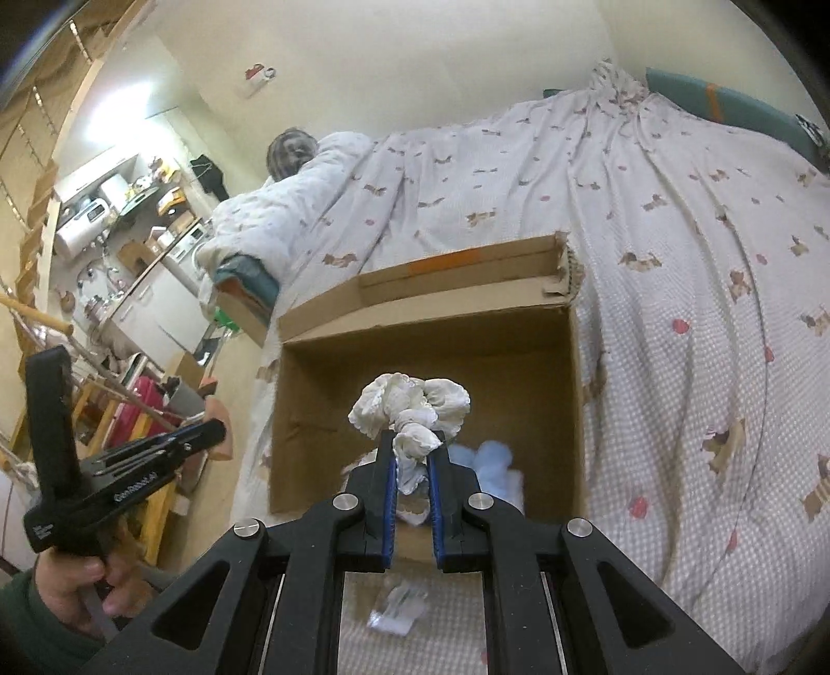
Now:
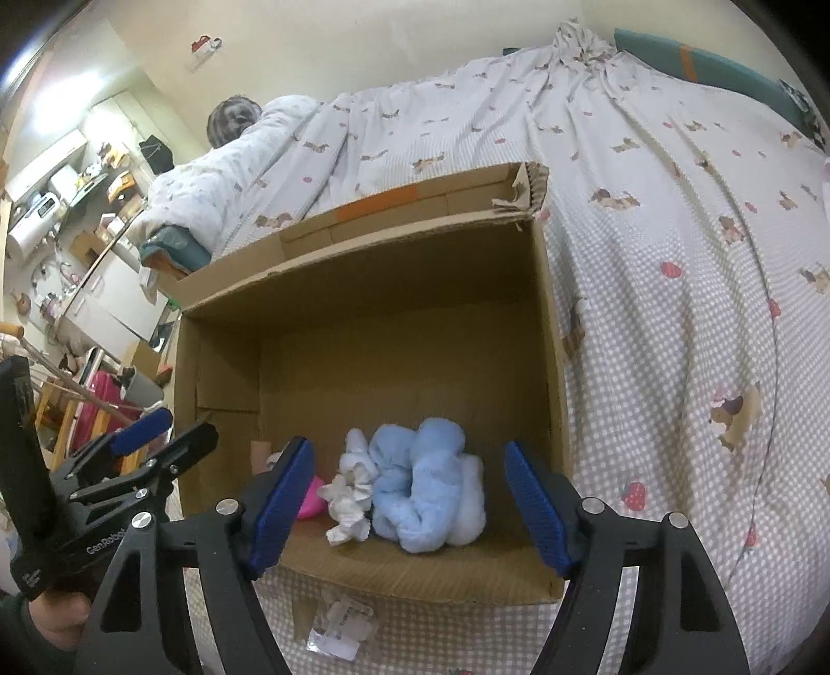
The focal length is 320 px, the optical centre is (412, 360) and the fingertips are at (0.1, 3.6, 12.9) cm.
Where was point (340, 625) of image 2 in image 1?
[398, 605]
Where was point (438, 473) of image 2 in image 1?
[491, 480]
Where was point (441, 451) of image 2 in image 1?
[494, 465]
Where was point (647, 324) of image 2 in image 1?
[656, 373]
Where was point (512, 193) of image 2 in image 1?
[556, 272]
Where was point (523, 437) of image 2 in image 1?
[555, 456]
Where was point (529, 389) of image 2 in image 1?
[561, 422]
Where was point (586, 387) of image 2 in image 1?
[604, 422]
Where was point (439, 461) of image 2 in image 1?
[492, 472]
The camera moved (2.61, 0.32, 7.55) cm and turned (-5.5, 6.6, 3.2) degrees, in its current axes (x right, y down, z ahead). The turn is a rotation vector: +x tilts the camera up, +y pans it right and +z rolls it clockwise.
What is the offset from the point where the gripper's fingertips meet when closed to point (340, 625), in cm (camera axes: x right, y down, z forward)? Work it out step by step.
Match in image 1: (398, 605)
Lens distortion: too large to triangulate
Depth by eye ≈ 18.0 cm
Right of the camera ≈ -5.6 cm
Down from the camera ≈ 20.6 cm
Offset = (right, down, depth) - fingertips = (-5.6, 20.6, 18.0) - (0.1, 3.6, 12.9) = (-5.7, 17.0, 5.1) cm
Between the fingers? no
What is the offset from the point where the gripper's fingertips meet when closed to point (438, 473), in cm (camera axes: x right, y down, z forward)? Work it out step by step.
Match in image 1: (491, 480)
Lens distortion: too large to triangulate
Depth by eye ≈ 17.9 cm
Right of the camera ≈ 1.5 cm
Down from the camera ≈ 6.6 cm
Offset = (right, down, depth) - fingertips = (1.5, 6.6, 17.9) - (0.1, 3.6, 12.9) = (1.4, 3.0, 5.0) cm
Between the fingers? no
